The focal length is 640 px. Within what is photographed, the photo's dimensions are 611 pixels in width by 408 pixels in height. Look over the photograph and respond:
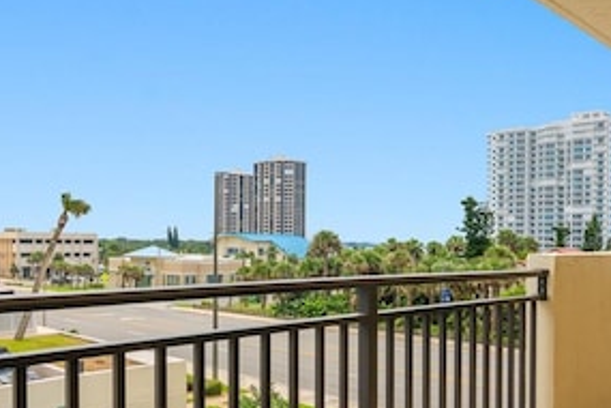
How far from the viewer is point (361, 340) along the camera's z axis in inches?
76.9

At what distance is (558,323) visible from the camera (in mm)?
2874

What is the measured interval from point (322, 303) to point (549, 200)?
709 inches

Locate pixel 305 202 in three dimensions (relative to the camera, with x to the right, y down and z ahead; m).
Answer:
(0.00, 0.10, 39.28)

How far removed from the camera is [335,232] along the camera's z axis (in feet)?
132

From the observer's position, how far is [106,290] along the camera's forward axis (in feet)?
4.31

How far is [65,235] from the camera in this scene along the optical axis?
3954 centimetres

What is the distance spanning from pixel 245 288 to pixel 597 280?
7.83ft

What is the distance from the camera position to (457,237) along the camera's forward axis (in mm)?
25674

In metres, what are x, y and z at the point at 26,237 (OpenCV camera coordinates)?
(-18.33, 2.36, 42.27)

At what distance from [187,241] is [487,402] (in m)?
34.1

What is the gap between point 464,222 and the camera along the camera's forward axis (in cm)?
2545

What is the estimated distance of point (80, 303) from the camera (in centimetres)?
129

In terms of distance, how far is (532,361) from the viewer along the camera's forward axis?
9.38 ft

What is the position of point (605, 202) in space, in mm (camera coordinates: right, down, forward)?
(7613, 44, 16404)

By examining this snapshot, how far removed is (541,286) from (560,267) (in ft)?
0.40

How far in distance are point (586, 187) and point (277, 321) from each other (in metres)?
18.0
